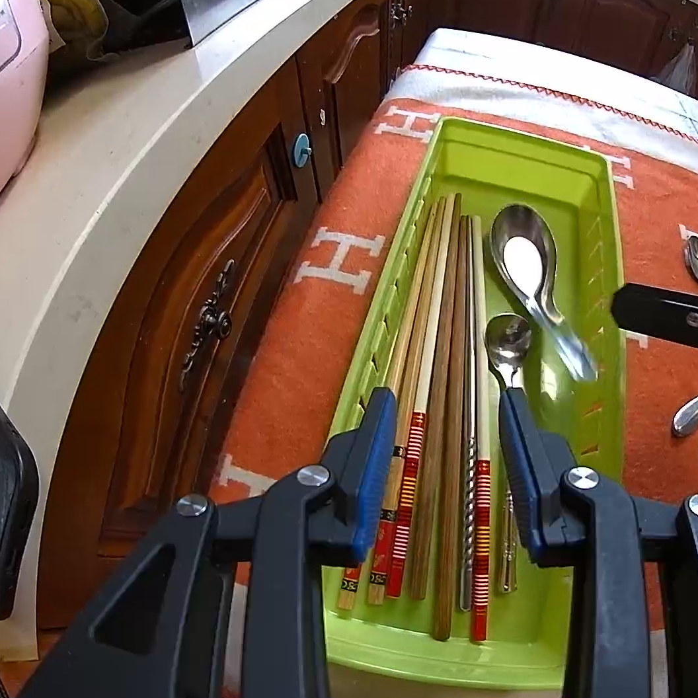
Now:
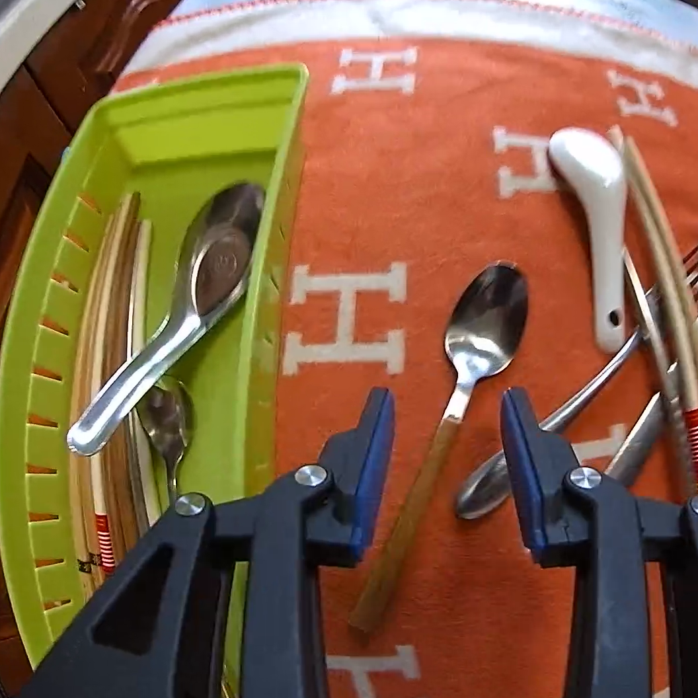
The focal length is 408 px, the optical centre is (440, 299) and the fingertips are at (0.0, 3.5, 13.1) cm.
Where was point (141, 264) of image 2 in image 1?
[476, 246]
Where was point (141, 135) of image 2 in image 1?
[461, 155]
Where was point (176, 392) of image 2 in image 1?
[525, 327]
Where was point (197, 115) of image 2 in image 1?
[514, 157]
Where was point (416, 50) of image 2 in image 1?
[628, 159]
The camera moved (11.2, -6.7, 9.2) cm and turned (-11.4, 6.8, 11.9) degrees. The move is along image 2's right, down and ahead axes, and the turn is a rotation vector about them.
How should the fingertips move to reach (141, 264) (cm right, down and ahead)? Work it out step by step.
In image 1: (476, 246)
Lens distortion: too large to triangulate
Depth ≈ 14.2 cm
Right of the camera ≈ -13.1 cm
Down from the camera ≈ -1.5 cm
From the fingertips = (right, down, depth) − fingertips = (-13.1, -1.5, 14.2) − (0.0, 3.5, 13.1) = (-13.1, -5.0, 1.1) cm
Between the fingers? no
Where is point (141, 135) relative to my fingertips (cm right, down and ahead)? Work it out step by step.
In image 1: (461, 155)
Lens distortion: too large to triangulate
Depth ≈ 15.1 cm
Right of the camera ≈ -15.0 cm
Down from the camera ≈ -8.2 cm
From the fingertips = (right, down, depth) − fingertips = (-15.0, -8.2, 15.1) − (0.0, 3.5, 13.1) = (-15.0, -11.7, 2.0) cm
Between the fingers? no
